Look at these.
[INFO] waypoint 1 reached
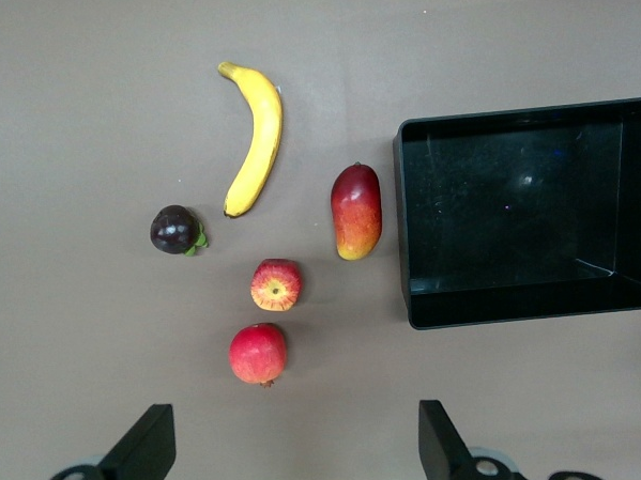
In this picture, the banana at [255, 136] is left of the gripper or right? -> left
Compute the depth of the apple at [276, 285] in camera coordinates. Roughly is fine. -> 52 cm
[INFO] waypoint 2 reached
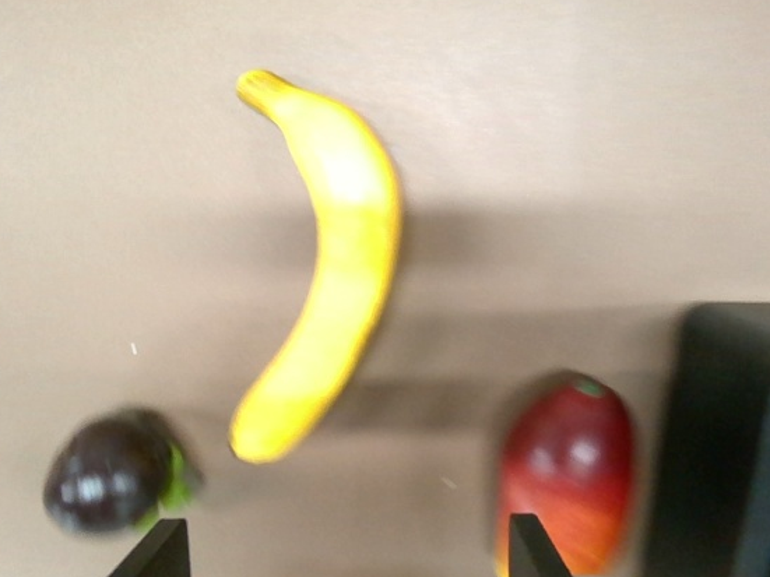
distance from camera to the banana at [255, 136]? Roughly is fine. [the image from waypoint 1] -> 50 cm
